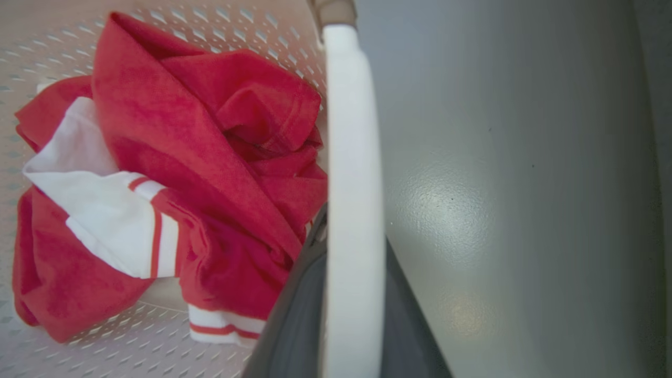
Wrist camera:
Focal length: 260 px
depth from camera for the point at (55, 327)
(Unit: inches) 6.2
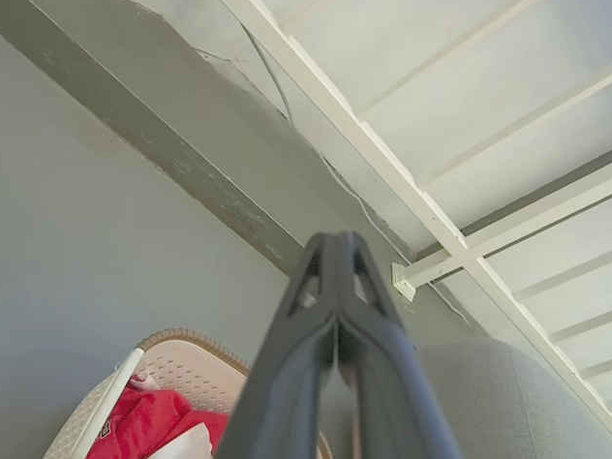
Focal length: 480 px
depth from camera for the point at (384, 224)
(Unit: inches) 45.4
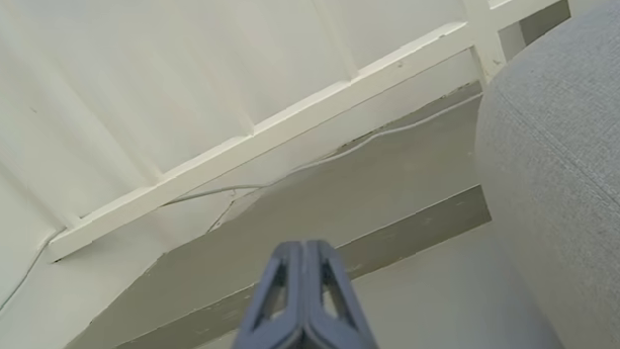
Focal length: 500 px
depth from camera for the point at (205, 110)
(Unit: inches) 41.4
